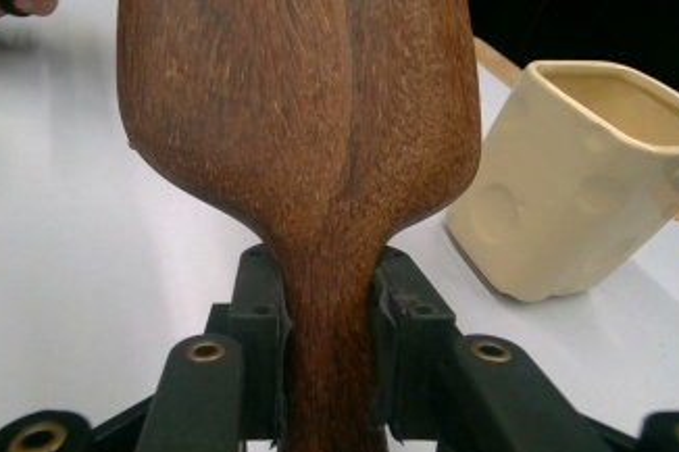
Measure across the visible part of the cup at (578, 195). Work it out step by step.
Real span ~ 13.5 cm
Edges: (518, 298), (648, 77)
Span in the image = sqrt((648 - 518)**2 + (298 - 77)**2) = 256 px
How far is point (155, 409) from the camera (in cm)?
5.8
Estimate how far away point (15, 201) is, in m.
0.253
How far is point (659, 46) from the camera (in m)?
1.339
